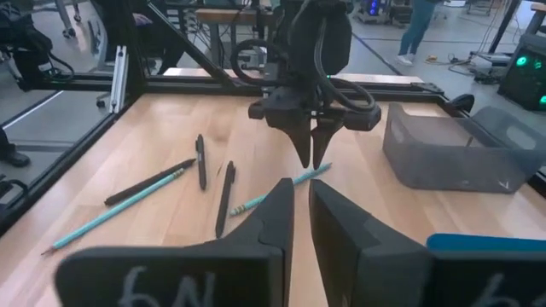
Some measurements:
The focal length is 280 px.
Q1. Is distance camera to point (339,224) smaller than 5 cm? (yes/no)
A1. no

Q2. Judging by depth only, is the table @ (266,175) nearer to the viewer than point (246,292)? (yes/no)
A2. no

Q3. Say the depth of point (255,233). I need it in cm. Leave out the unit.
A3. 6.5

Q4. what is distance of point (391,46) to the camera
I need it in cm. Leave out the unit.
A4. 434.9

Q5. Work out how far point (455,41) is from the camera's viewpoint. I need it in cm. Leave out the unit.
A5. 439.5

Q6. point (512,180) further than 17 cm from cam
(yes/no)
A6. yes

